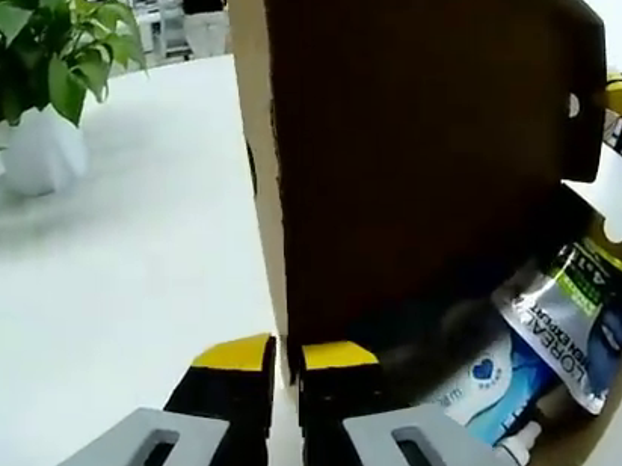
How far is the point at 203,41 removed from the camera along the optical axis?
2.243 meters

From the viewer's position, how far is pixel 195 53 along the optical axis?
2341mm

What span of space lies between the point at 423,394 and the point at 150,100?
0.674 metres

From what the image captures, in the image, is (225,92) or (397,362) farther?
(225,92)

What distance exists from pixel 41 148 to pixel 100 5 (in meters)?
0.213

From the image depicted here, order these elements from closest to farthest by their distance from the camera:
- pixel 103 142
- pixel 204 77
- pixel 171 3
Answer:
1. pixel 103 142
2. pixel 204 77
3. pixel 171 3

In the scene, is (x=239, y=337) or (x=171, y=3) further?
(x=171, y=3)

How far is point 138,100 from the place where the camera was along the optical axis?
571 millimetres

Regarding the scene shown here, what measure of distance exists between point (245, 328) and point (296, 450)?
10.2cm

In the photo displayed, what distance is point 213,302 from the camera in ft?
0.819

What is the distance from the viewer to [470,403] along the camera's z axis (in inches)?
6.21

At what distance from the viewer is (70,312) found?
0.724ft

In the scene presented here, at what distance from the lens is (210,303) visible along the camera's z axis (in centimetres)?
24.9

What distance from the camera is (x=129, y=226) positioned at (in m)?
0.303

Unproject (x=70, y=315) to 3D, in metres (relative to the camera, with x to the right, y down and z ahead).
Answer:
(-0.210, 0.082, 0.218)

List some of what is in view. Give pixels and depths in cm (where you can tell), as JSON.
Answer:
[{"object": "raised brown cardboard lid", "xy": [426, 121]}, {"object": "brown cardboard shoe box", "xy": [616, 400]}, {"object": "white pot", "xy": [43, 154], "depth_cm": 29.4}, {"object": "blue-and-white pack", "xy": [477, 380], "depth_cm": 16.5}, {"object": "white table", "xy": [94, 287], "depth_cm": 24.4}]

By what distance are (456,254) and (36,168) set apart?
18.77 inches

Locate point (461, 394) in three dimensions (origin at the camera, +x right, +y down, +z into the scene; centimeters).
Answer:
(9.2, 10.1, 16.2)
